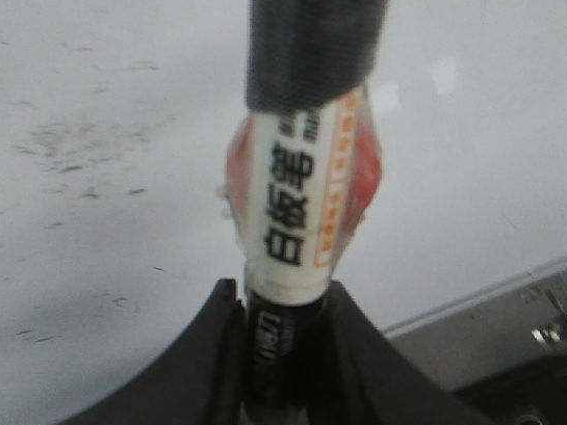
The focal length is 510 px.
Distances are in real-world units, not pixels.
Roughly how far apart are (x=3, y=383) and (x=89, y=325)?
0.220ft

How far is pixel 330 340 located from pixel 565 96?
24.9cm

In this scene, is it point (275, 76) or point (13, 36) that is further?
point (13, 36)

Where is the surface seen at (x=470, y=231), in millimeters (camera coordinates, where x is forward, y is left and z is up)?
(339, -124, -12)

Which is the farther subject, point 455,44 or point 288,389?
point 455,44

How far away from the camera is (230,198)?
97mm

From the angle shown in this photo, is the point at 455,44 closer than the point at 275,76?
No

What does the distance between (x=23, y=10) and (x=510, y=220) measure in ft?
0.993

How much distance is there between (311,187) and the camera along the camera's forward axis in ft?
0.265

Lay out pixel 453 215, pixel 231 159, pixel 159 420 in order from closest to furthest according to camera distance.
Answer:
pixel 159 420, pixel 231 159, pixel 453 215

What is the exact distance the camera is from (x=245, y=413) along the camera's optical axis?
0.410 feet

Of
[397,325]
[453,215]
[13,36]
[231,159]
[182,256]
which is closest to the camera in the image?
[231,159]

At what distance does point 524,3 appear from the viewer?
232 mm

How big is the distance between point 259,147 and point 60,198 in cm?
17.9

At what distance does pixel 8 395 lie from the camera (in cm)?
31.3

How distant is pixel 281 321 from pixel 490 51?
0.666ft

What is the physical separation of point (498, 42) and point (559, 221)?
0.172 metres

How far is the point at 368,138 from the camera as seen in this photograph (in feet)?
0.272

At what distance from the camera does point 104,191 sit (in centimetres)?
23.4

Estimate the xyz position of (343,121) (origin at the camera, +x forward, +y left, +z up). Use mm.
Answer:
(75, -9, 14)

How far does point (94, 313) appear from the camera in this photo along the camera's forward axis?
0.286 metres

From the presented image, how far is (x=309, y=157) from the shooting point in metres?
0.078

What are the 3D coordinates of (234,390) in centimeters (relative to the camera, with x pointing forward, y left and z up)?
(9.2, 0.9, -3.2)
